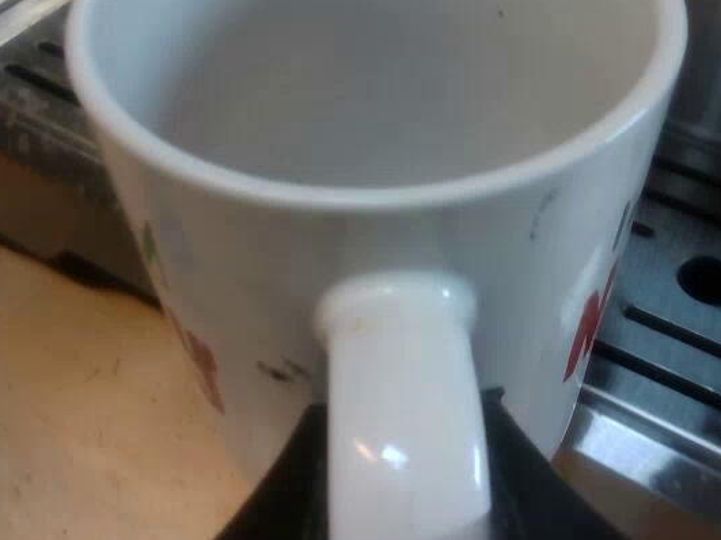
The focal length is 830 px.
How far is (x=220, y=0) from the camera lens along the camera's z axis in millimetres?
139

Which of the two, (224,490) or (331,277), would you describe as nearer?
(331,277)

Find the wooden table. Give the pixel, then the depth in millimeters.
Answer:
[52, 423], 270 millimeters

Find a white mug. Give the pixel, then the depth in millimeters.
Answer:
(378,71), 162 millimeters

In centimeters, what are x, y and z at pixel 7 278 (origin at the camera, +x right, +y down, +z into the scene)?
(-12.8, 0.3, 30.9)

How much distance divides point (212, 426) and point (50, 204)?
89mm

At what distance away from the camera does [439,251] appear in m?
0.096

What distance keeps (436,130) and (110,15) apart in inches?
2.78

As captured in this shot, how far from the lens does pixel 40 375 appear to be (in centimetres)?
28.2

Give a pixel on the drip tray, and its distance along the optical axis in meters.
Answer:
(704,342), 0.220 meters

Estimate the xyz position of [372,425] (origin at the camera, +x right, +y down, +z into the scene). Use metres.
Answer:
(0.001, 0.016, 0.084)

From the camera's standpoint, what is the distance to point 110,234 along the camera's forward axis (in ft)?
0.864

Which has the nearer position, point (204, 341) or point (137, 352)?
point (204, 341)

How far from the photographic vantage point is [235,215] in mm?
94

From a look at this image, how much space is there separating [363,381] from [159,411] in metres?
0.199

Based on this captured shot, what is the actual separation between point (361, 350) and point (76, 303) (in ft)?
0.767

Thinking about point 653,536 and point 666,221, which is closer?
point 653,536

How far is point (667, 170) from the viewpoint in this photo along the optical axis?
265 mm

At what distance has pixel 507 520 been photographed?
0.247ft

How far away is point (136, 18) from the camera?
0.126 meters
